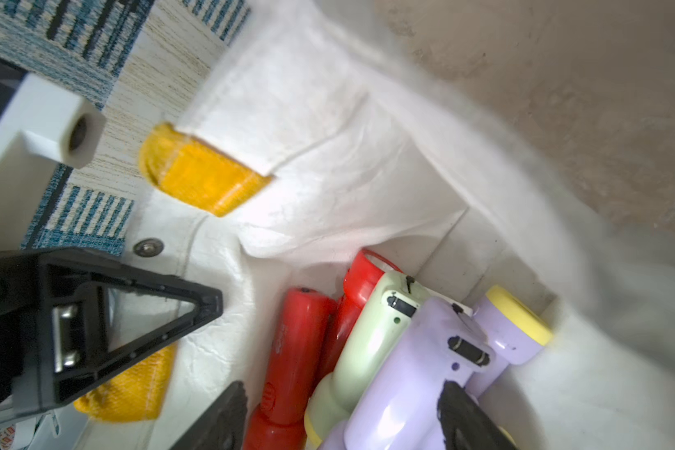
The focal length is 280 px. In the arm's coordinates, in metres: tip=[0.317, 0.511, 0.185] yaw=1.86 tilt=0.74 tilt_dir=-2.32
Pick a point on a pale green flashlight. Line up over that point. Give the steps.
Pale green flashlight: at (363, 340)
Where the gripper would land: (386, 368)
Gap right in the image ≈ -0.022 m
Gap up in the image ≈ 0.007 m
Image right, in the arm's axes = (cos(yaw), sin(yaw)) = (cos(1.86), sin(1.86)) = (-0.285, 0.958)
Image up, in the arm's axes = (-sin(yaw), cos(yaw)) = (-0.958, -0.285)
Move = gap right × image right + gap up × image up = -0.022 × (-0.285, 0.958) + 0.007 × (-0.958, -0.285) = (0.000, -0.023) m
New position = tip + move = (0.317, 0.511) + (0.000, -0.023) = (0.317, 0.488) m
Length of the move = √(0.000² + (-0.023)²) = 0.023 m
Lined up already (within 0.02 m)? 0.023 ≥ 0.02, so no
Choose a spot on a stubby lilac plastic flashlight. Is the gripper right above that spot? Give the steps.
Stubby lilac plastic flashlight: at (405, 384)
Where the gripper would land: (386, 368)
Gap right in the image ≈ 0.011 m
Gap up in the image ≈ -0.005 m
Image right, in the arm's axes = (cos(yaw), sin(yaw)) = (cos(1.86), sin(1.86)) = (-0.285, 0.958)
Image up, in the arm's axes = (-sin(yaw), cos(yaw)) = (-0.958, -0.285)
Move = gap right × image right + gap up × image up = 0.011 × (-0.285, 0.958) + (-0.005) × (-0.958, -0.285) = (0.002, 0.012) m
New position = tip + move = (0.317, 0.511) + (0.002, 0.012) = (0.319, 0.523) m
Length of the move = √(0.002² + 0.012²) = 0.012 m
Lined up (within 0.02 m)? 0.012 < 0.02, so yes
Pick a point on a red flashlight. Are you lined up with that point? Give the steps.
Red flashlight: at (291, 363)
Where the gripper would land: (386, 368)
Gap right in the image ≈ -0.079 m
Gap up in the image ≈ -0.012 m
Image right, in the arm's axes = (cos(yaw), sin(yaw)) = (cos(1.86), sin(1.86)) = (-0.285, 0.958)
Image up, in the arm's axes = (-sin(yaw), cos(yaw)) = (-0.958, -0.285)
Move = gap right × image right + gap up × image up = -0.079 × (-0.285, 0.958) + (-0.012) × (-0.958, -0.285) = (0.034, -0.072) m
New position = tip + move = (0.317, 0.511) + (0.034, -0.072) = (0.351, 0.439) m
Length of the move = √(0.034² + (-0.072)²) = 0.080 m
Lined up (within 0.02 m)? 0.080 ≥ 0.02, so no
